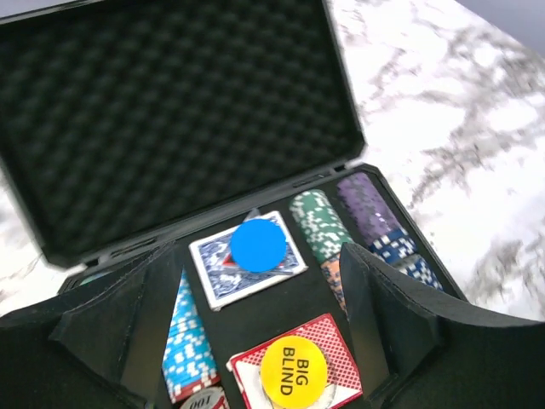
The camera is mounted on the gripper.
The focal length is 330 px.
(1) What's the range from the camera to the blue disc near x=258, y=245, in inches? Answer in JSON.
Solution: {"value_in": 12}
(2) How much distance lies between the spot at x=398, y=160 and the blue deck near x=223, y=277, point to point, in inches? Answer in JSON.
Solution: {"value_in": 11}
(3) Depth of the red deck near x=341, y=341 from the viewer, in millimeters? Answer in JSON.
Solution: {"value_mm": 271}
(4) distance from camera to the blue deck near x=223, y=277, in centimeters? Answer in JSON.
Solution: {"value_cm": 30}
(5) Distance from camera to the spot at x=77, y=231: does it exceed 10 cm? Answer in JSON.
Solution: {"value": true}
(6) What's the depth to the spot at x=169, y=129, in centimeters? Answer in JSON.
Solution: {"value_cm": 33}
